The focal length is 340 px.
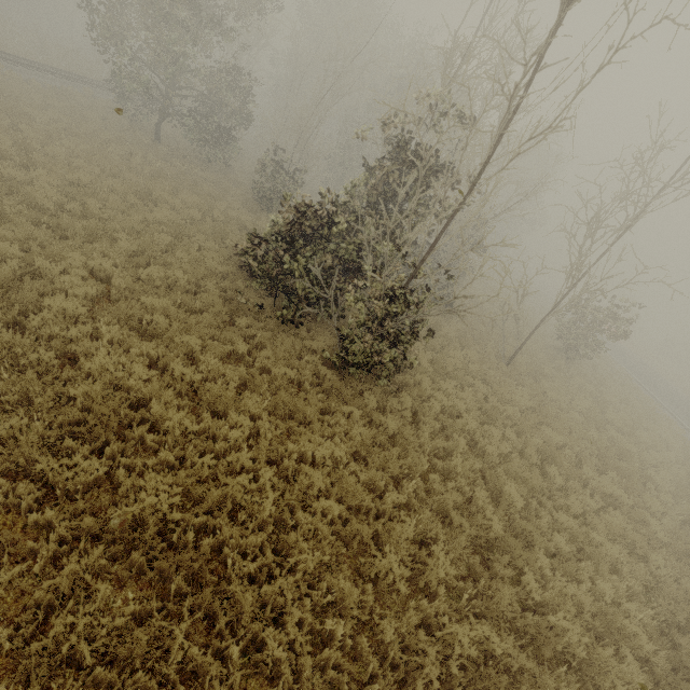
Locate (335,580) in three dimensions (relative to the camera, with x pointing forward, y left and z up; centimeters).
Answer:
(477, 13, -326)

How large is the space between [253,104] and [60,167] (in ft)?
42.7

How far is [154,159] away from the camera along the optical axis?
56.1 feet

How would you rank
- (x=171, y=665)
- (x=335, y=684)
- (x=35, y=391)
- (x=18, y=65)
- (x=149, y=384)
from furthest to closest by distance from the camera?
(x=18, y=65), (x=149, y=384), (x=35, y=391), (x=335, y=684), (x=171, y=665)

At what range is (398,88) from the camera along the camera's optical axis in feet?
82.3

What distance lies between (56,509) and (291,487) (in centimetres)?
302

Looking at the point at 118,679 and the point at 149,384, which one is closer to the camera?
the point at 118,679

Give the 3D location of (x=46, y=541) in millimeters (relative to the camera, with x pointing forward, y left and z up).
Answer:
(4109, 3551, -2344)

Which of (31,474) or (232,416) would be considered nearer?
(31,474)

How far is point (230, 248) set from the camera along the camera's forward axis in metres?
12.6

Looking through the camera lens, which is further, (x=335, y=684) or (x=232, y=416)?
(x=232, y=416)

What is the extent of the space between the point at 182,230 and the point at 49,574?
11152 mm

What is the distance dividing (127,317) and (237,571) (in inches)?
223

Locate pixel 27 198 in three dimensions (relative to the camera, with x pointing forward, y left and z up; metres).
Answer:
(9.30, 8.56, 3.94)

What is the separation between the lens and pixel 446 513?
7.06 meters

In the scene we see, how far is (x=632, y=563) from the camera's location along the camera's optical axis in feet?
26.6

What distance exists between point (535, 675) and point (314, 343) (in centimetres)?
755

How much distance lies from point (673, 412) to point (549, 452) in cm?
1977

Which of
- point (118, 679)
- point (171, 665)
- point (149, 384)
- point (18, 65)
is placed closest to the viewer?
point (118, 679)

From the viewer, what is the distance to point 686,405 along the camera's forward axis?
25.7 metres

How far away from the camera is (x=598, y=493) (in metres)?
10.2

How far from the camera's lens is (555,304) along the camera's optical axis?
14.5 meters

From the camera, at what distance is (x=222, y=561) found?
473 centimetres
